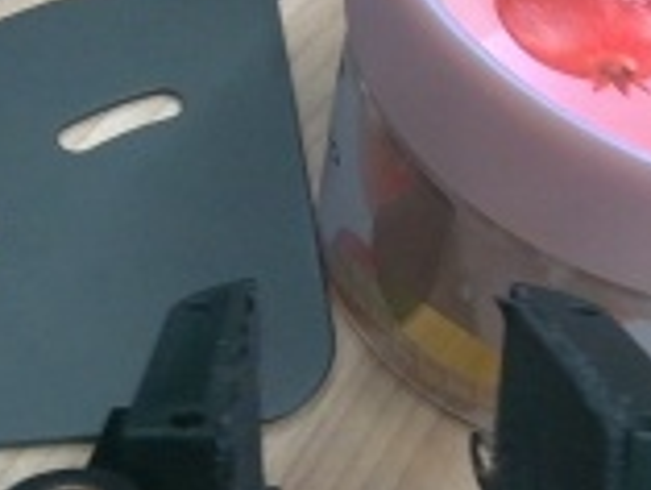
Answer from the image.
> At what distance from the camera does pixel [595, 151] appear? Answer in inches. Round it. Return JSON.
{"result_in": 4}
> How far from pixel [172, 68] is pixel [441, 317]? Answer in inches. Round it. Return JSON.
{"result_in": 3}
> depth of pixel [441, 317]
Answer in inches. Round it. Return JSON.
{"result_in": 5}
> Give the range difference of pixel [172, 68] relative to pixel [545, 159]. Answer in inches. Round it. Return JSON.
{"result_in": 3}
